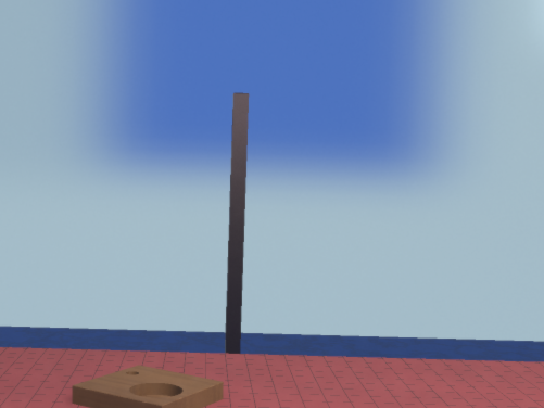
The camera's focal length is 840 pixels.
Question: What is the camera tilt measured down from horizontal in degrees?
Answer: 3

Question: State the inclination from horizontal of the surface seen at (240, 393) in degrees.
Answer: 0

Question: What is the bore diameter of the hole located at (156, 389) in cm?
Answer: 3.7

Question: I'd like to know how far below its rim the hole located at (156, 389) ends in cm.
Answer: 0.9

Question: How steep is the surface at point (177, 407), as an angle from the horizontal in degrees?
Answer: 89

